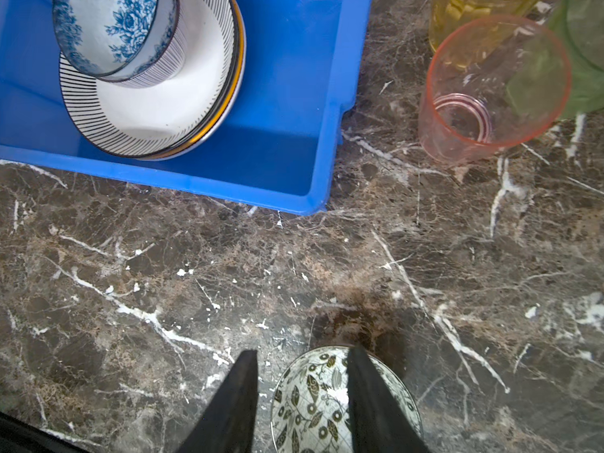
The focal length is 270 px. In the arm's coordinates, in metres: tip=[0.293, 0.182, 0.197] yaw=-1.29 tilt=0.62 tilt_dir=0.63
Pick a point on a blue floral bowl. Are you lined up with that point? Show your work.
Blue floral bowl: pixel (118, 18)
Where the gripper would land if lowered vertically: (344, 283)
Error right in the image ≈ -0.211 m
Error up in the image ≈ 0.247 m
Image right, in the arm's axes = (cos(yaw), sin(yaw)) = (cos(-1.29), sin(-1.29)) = (0.277, -0.961)
Image up, in the arm's axes = (-sin(yaw), cos(yaw)) = (0.961, 0.277)
Move = error right · image right + error up · image up = -0.211 · (0.277, -0.961) + 0.247 · (0.961, 0.277) = (0.179, 0.271) m
Target = tip + move = (0.293, 0.182) + (0.179, 0.271) = (0.472, 0.453) m
Length of the move = √(0.179² + 0.271²) = 0.325 m
Lined up (within 0.02 m)? 0.325 ≥ 0.02, so no
